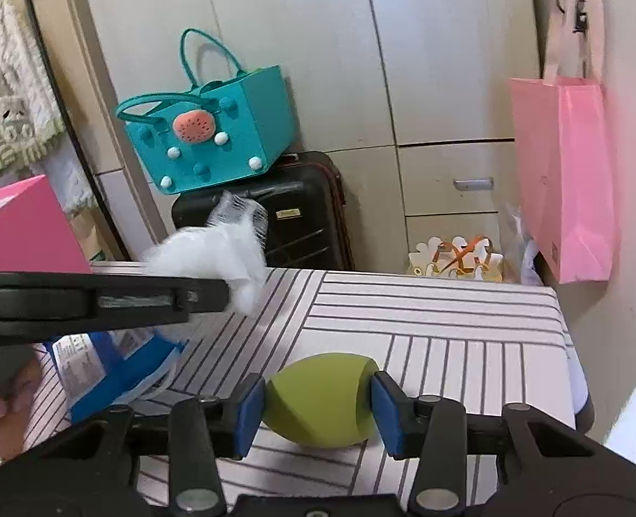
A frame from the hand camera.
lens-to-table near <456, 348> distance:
20 cm.
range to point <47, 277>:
10 cm.
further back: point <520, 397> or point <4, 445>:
Point <520, 397>.
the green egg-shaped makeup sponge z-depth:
13 cm.
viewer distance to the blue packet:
20 cm.
